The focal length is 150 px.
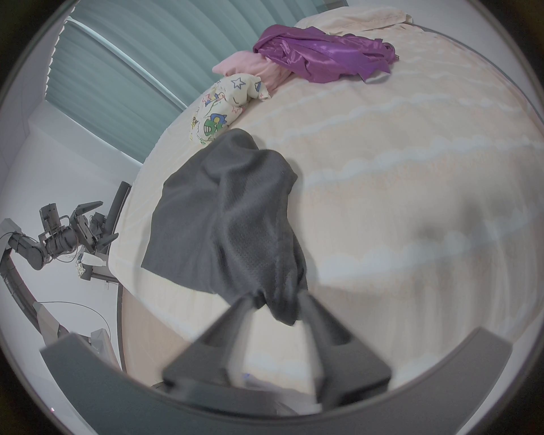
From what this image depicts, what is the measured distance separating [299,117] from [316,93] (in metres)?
0.065

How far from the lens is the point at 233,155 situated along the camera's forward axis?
18.4 centimetres

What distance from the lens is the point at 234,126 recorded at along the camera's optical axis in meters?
0.255

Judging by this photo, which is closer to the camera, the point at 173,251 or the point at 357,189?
the point at 357,189

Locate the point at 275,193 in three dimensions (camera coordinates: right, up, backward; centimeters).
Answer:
(0.4, 2.5, -15.0)

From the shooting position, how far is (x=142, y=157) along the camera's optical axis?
1905 millimetres

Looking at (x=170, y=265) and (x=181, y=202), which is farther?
(x=181, y=202)

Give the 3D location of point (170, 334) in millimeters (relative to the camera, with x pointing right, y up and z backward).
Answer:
(-145, -169, -151)

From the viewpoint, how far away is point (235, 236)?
137 mm

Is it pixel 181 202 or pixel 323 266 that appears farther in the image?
pixel 181 202

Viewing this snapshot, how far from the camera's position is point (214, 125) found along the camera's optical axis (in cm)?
24.0

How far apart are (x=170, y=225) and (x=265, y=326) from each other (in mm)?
254

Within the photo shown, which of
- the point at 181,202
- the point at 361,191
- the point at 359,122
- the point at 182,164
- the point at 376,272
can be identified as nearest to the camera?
the point at 376,272

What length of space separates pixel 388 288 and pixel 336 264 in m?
0.038

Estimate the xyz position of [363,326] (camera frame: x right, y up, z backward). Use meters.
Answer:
(0.058, -0.068, -0.070)

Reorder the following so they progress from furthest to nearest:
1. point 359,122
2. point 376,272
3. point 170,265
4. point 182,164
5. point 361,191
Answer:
point 182,164 > point 170,265 > point 359,122 > point 361,191 > point 376,272

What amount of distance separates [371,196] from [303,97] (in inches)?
7.74

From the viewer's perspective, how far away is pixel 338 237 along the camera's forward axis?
10.0 centimetres

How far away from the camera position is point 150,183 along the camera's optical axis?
0.514 m

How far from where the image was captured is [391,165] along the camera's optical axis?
9.5cm

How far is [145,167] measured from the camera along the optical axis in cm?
87.8

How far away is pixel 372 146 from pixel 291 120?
11.4 centimetres

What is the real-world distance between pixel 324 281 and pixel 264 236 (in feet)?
0.223
